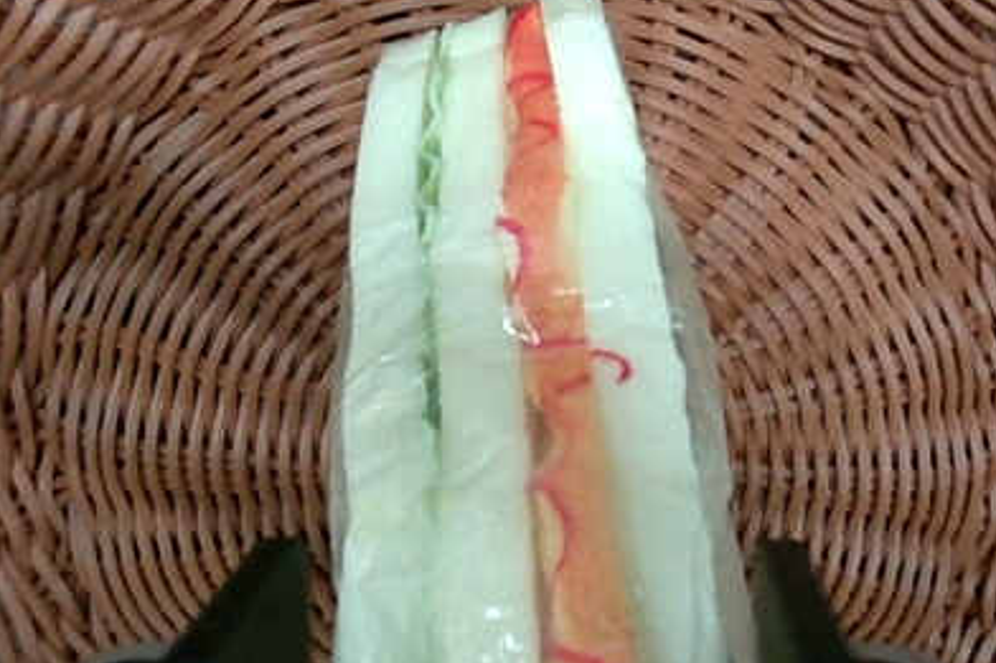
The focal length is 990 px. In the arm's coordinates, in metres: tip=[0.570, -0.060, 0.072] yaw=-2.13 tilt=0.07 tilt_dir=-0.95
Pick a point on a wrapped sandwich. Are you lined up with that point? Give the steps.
Wrapped sandwich: at (529, 400)
Going straight down, the gripper lands at: (538, 575)
Error right in the picture: about 0.001 m
Error up in the picture: about 0.037 m
Picture right, in the arm's axes = (cos(yaw), sin(yaw)) = (cos(-2.13), sin(-2.13)) = (-0.531, -0.848)
Picture up, in the arm's axes = (-sin(yaw), cos(yaw)) = (0.848, -0.531)
Move = error right * picture right + error up * picture up = 0.001 * (-0.531, -0.848) + 0.037 * (0.848, -0.531) = (0.031, -0.020) m
Target = tip + move = (0.570, -0.060) + (0.031, -0.020) = (0.601, -0.080) m
Length of the move = sqrt(0.031^2 + (-0.020)^2) = 0.037 m
Lined up (within 0.02 m)? 0.037 >= 0.02, so no
